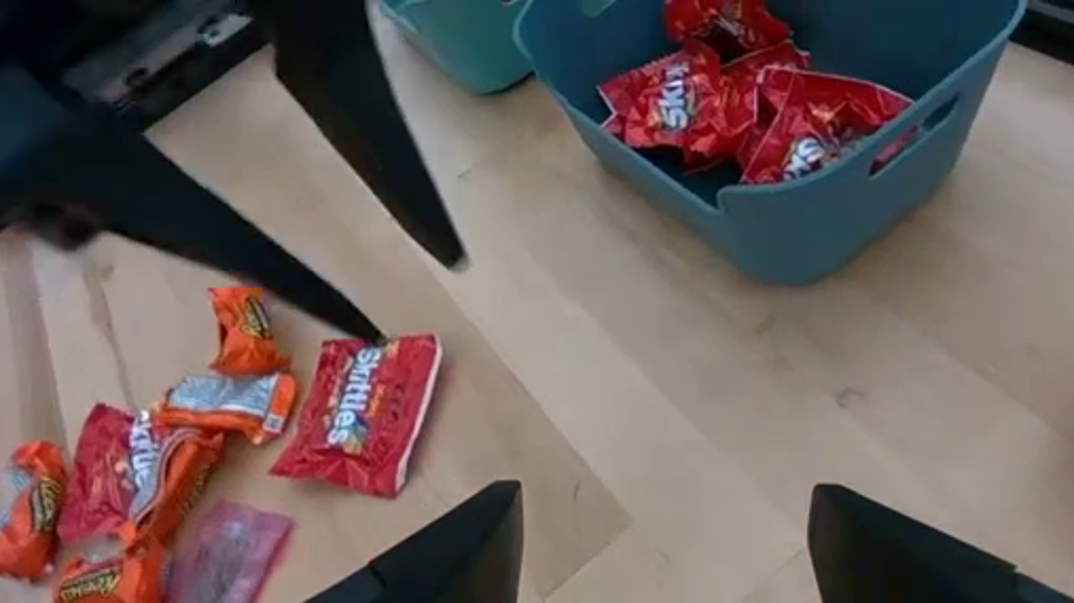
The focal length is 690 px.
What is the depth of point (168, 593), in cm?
32.4
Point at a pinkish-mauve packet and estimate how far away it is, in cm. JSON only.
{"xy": [227, 553], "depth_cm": 32.7}
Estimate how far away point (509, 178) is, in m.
0.405
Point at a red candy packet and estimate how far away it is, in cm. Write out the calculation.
Position in the image: (363, 411)
Edge pixels: (335, 482), (379, 345)
Apparent span = √((379 − 335)² + (482 − 345)²) = 144 px
Actual span ≈ 7.4 cm
Distance from the camera = focal length × actual span / apparent span = 690 × 7.4 / 144 = 35.5 cm
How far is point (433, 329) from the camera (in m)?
0.363
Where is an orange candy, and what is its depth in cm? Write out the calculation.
Position in the image: (15, 551)
Edge pixels: (2, 574), (58, 448)
Apparent span = √((58 − 2)² + (574 − 448)²) = 138 px
Actual span ≈ 6.9 cm
Distance from the camera = focal length × actual span / apparent span = 690 × 6.9 / 138 = 34.5 cm
